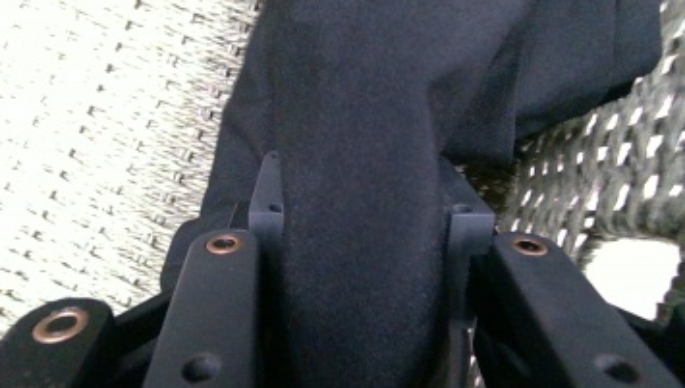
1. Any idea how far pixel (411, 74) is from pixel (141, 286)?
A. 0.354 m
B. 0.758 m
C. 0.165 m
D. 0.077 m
C. 0.165 m
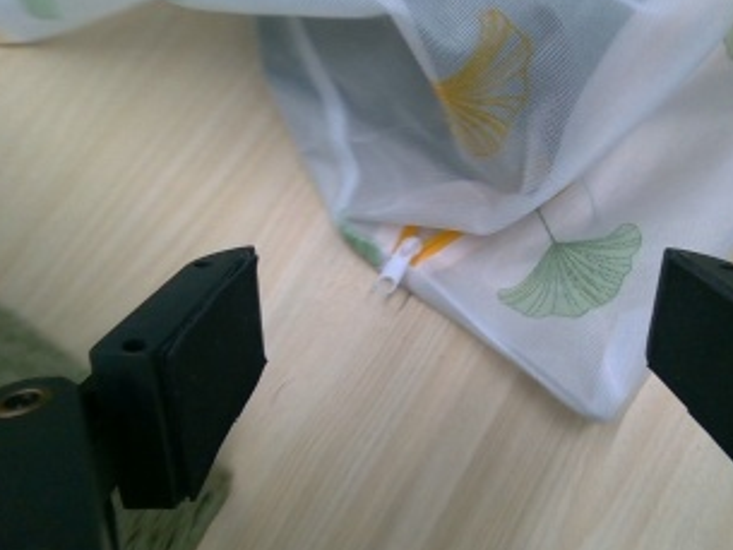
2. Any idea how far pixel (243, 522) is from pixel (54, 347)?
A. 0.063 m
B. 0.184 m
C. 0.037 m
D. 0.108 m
D. 0.108 m
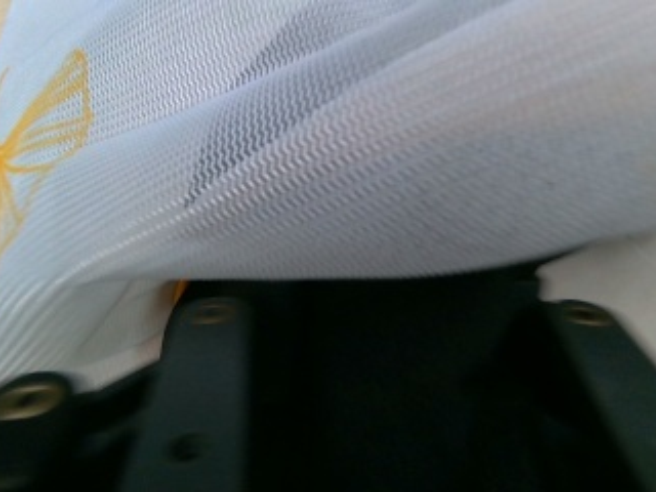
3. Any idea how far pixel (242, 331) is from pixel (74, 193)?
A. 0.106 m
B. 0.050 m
B. 0.050 m
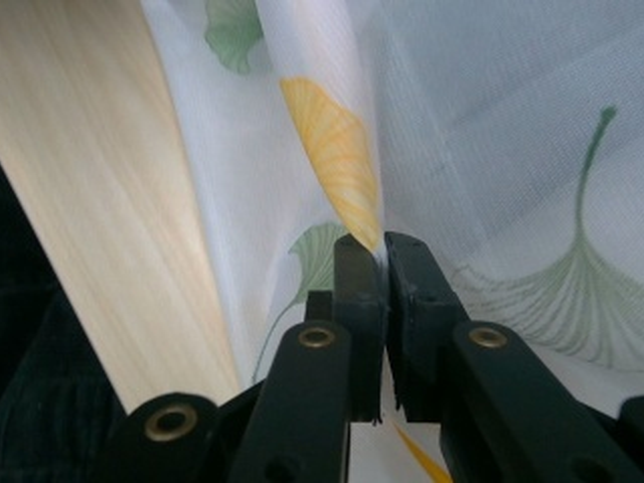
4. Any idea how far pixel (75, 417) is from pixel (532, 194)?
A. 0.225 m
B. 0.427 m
A. 0.225 m
